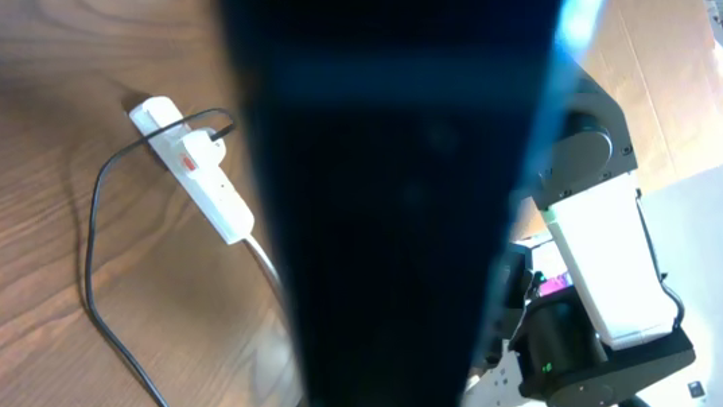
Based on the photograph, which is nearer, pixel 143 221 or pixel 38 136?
pixel 38 136

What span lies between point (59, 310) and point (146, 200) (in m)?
0.161

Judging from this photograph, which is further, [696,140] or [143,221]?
[696,140]

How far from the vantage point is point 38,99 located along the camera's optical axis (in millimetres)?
435

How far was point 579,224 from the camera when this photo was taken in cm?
25.9

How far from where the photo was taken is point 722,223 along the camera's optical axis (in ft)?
10.933

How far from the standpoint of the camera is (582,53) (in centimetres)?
78.1

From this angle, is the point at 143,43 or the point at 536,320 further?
the point at 143,43

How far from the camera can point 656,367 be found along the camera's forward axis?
0.314 m

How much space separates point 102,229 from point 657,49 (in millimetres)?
894

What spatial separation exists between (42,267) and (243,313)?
23.7 centimetres

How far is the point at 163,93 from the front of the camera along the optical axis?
0.610m

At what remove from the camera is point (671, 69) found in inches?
29.84

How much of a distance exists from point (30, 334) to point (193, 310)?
164 millimetres

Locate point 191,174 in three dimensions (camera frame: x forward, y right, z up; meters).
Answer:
(0.550, -0.209, 0.036)

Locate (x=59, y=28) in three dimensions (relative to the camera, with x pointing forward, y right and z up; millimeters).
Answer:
(497, -332, 192)

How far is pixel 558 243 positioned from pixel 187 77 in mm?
598

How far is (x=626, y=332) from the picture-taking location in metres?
0.314

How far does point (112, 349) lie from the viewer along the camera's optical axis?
393mm

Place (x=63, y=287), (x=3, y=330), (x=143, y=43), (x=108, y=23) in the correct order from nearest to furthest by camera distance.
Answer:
(x=3, y=330), (x=63, y=287), (x=108, y=23), (x=143, y=43)

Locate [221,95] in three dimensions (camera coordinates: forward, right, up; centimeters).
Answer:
(73.9, -23.1, 18.0)

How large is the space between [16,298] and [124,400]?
12.0 centimetres

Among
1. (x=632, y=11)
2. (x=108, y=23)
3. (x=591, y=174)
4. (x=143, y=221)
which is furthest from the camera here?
(x=632, y=11)
